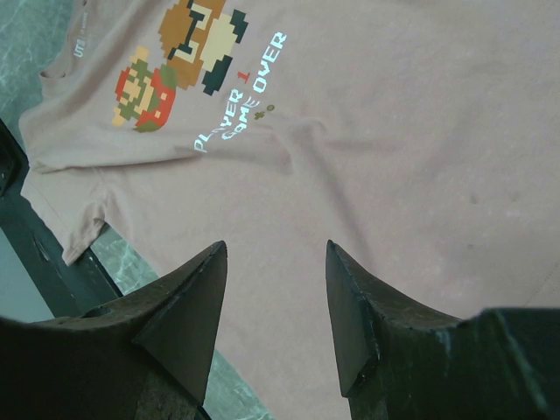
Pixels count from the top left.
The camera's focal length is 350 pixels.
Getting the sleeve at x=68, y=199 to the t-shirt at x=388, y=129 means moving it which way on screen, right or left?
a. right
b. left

a

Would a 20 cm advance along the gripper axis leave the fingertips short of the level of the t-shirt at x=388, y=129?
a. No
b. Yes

a

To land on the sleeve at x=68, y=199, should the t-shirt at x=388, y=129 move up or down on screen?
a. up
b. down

b

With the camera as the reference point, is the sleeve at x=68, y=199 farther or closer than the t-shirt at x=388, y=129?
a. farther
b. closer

a

